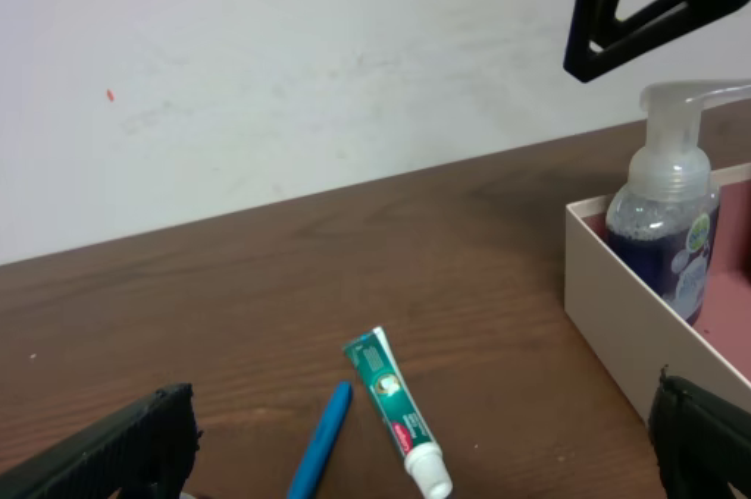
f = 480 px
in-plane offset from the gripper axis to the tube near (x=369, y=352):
3.1 centimetres left, 14.9 centimetres down.
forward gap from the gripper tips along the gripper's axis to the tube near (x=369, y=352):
19.4 centimetres.
